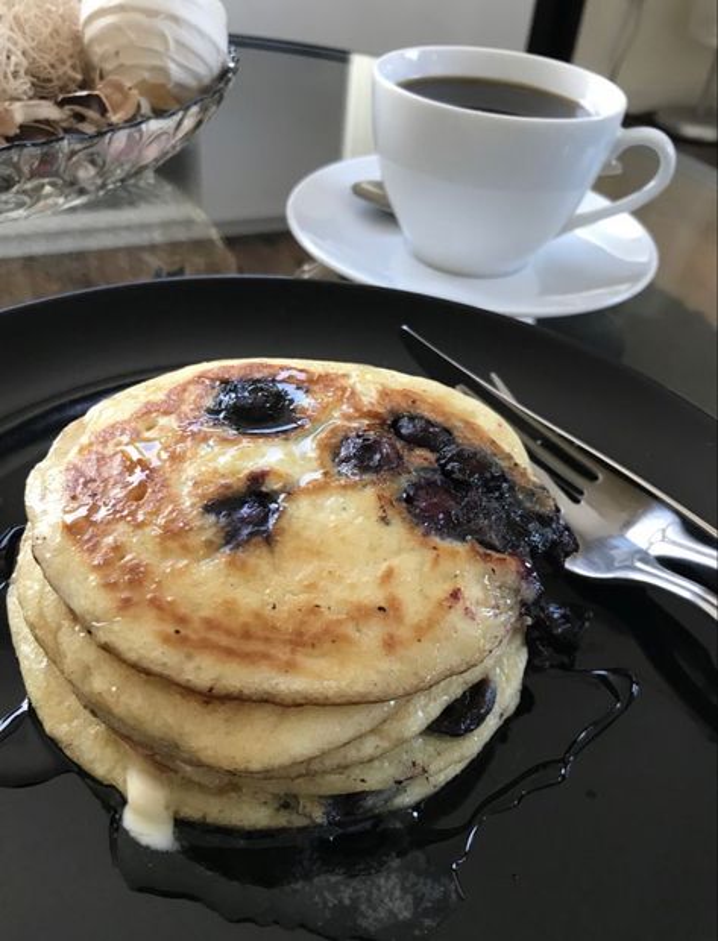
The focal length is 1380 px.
Tell me how far into the scene the blueberry located at (252, 404) sits, measured from the camera. (Unit: centimetres) 34.1
Tell me which of the white saucer located at (521, 293) and the melted butter located at (148, 809) is more distant from the lens. white saucer
Guess how far the white coffee cup located at (498, 158) is from the lens. (Unit: centimetres) 46.8
Which has more distance from the camera: the top pancake located at (287, 574) or point (588, 286)? point (588, 286)
Checking: how far is point (442, 635) from my camera right now (centimetres)? 30.2
